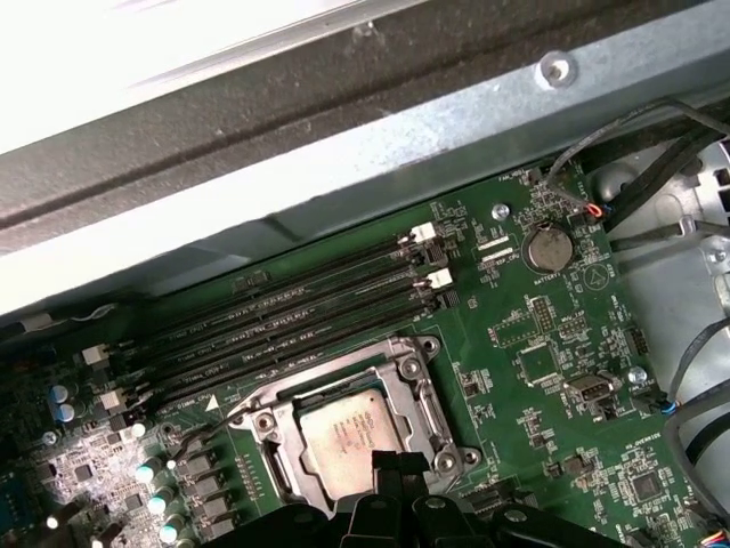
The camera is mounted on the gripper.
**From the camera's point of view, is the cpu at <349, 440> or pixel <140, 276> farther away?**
The cpu at <349, 440>

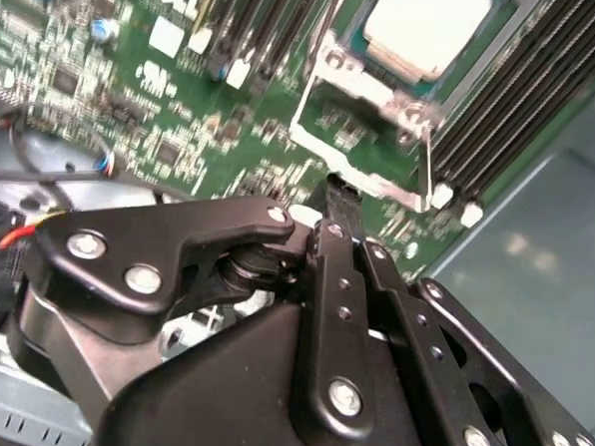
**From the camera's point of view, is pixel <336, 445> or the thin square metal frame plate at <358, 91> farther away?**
The thin square metal frame plate at <358, 91>

